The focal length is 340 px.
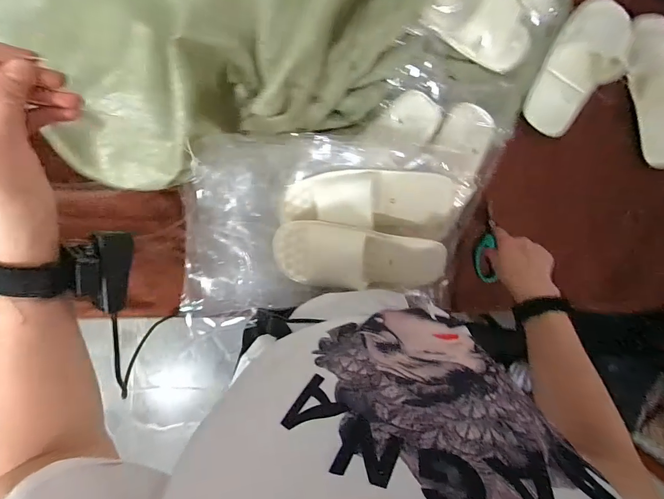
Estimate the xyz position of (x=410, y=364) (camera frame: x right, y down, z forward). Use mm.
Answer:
(67, 98, 295)

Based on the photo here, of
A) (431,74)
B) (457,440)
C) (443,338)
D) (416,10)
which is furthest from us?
(431,74)

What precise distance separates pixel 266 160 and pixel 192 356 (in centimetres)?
106.3

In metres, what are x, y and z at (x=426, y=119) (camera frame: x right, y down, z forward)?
(0.162, -0.223, 0.592)

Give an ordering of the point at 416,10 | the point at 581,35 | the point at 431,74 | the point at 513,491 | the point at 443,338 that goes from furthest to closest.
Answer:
the point at 581,35 → the point at 431,74 → the point at 416,10 → the point at 443,338 → the point at 513,491

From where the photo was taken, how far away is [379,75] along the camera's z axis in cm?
58.1

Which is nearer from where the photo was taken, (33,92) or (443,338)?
(33,92)

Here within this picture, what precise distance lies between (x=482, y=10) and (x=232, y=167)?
0.486 metres

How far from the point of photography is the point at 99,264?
11.25 inches

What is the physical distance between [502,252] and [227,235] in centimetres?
44.0

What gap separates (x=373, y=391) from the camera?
26.1 centimetres

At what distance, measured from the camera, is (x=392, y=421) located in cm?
24.8

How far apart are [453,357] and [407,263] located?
0.256m

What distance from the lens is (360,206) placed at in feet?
1.714

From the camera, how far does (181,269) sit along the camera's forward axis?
55.8cm

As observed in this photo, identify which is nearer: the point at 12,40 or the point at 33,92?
the point at 33,92

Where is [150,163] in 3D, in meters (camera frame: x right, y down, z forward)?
(-0.267, -0.127, 0.508)

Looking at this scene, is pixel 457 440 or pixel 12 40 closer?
pixel 457 440

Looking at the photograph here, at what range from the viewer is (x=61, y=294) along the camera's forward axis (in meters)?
0.285

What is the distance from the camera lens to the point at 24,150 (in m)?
0.245

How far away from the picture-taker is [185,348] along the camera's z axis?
4.379 feet

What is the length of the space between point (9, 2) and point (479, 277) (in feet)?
2.599

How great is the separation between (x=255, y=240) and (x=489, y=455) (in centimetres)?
43.5
